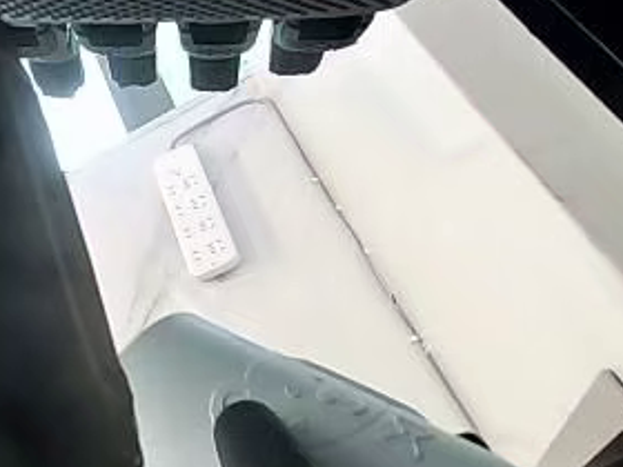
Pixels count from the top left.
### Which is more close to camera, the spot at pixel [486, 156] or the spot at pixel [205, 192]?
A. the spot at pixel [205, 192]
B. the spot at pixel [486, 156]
B.

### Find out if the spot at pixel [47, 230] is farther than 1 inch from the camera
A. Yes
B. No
A.

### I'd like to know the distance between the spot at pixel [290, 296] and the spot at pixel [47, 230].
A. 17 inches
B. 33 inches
B.

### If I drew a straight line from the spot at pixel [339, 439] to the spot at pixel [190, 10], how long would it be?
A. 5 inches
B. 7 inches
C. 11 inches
A.

